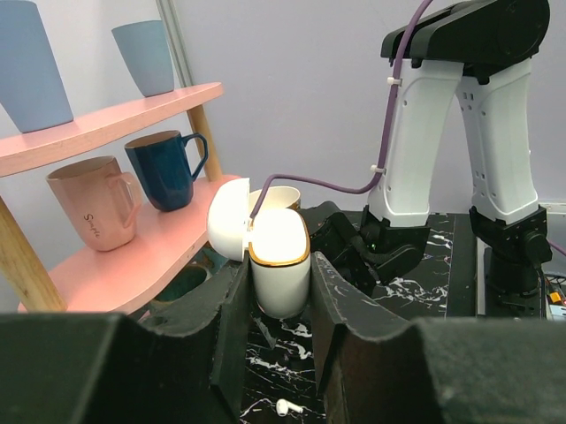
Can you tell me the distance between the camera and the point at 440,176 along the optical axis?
80.6 cm

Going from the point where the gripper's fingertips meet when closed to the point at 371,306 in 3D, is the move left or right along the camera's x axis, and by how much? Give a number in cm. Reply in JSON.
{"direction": "right", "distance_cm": 2.4}

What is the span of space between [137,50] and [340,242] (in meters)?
0.438

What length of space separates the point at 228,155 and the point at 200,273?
0.571 m

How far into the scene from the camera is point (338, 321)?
75 millimetres

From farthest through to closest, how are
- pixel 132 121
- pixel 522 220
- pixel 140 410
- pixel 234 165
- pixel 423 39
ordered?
1. pixel 234 165
2. pixel 522 220
3. pixel 132 121
4. pixel 423 39
5. pixel 140 410

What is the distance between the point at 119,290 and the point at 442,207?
73.8 centimetres

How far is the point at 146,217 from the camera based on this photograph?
1.790 feet

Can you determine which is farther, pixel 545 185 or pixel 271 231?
pixel 545 185

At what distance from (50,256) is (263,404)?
523 millimetres

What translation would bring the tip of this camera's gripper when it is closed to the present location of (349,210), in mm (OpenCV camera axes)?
(179, -32, 784)

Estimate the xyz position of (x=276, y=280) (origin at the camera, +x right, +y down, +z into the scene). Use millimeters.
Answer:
(-3, 23, 119)

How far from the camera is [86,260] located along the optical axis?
1.475 ft

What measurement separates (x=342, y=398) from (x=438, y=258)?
63.2 cm

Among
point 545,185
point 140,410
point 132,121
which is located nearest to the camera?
point 140,410

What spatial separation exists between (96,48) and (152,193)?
16.72 inches

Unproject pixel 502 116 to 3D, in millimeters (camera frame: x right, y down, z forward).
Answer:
(239, -108, 372)

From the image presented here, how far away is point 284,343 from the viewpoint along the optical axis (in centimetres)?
51.7

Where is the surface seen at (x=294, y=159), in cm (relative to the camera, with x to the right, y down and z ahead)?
(2.6, -15.2, 93.7)

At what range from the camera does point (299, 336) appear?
0.525 meters

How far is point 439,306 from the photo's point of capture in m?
0.528

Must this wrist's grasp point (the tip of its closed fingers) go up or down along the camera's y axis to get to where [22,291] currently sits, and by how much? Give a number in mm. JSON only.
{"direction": "down", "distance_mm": 59}

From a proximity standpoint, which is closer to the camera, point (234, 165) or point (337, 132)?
point (337, 132)

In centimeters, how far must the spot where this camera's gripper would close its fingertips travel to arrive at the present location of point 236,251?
2.8

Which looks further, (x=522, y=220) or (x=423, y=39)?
(x=522, y=220)

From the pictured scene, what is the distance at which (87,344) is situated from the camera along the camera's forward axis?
0.104 ft

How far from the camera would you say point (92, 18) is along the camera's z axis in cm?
71.6
